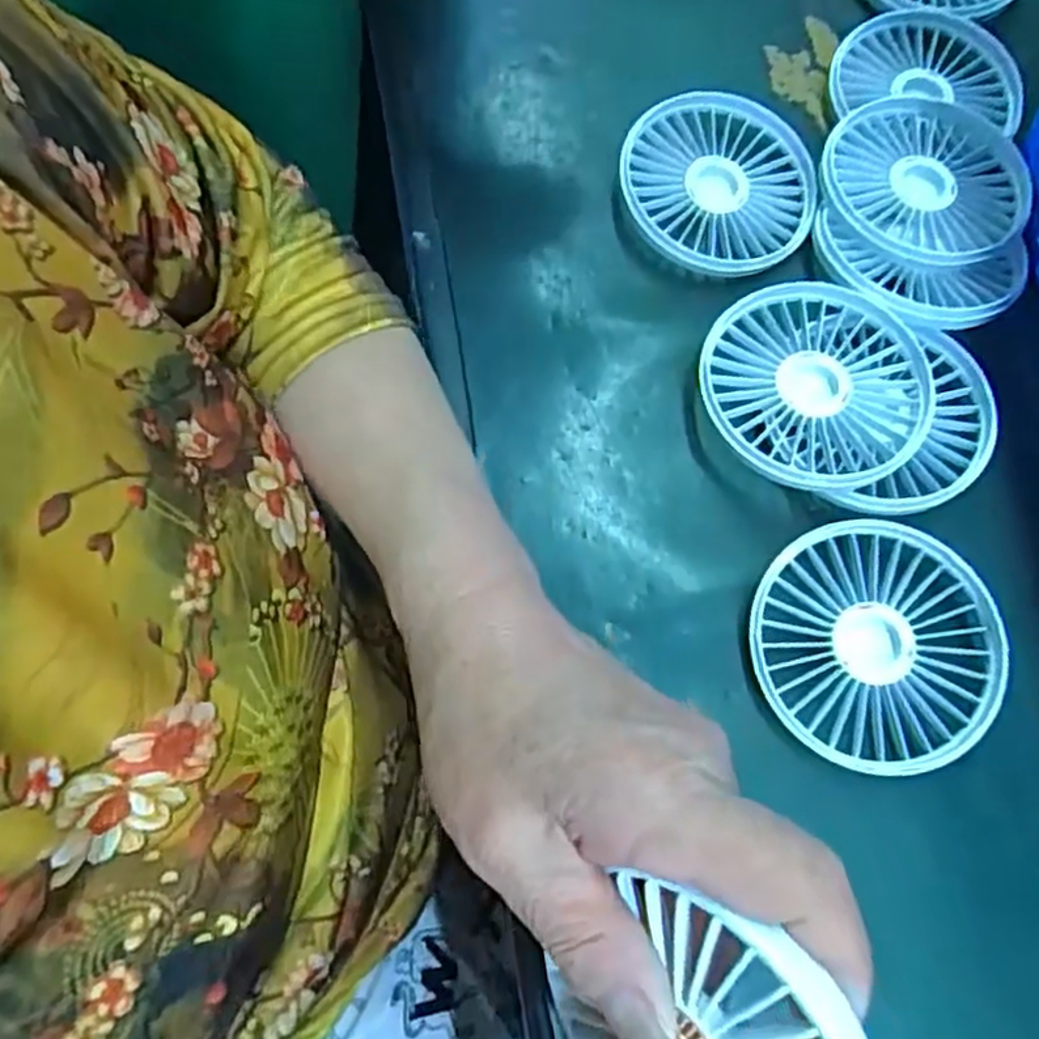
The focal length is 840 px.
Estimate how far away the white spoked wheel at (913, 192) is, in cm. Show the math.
Edges: (820, 181), (1031, 181)
Actual size ≈ 9.5 cm
Size in the image = 1031 − 820 = 211 px
Distance from the camera = focal length × actual size ÷ size in the image = 840 × 9.5 ÷ 211 = 37.8 cm
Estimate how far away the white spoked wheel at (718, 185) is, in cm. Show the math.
Edges: (618, 185), (817, 185)
Actual size ≈ 9.0 cm
Size in the image = 817 − 618 = 199 px
Distance from the camera = focal length × actual size ÷ size in the image = 840 × 9.0 ÷ 199 = 38.0 cm
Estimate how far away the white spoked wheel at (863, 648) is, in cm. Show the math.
Edges: (748, 648), (1009, 648)
Actual size ≈ 9.7 cm
Size in the image = 1009 − 748 = 261 px
Distance from the camera = focal length × actual size ÷ size in the image = 840 × 9.7 ÷ 261 = 31.2 cm
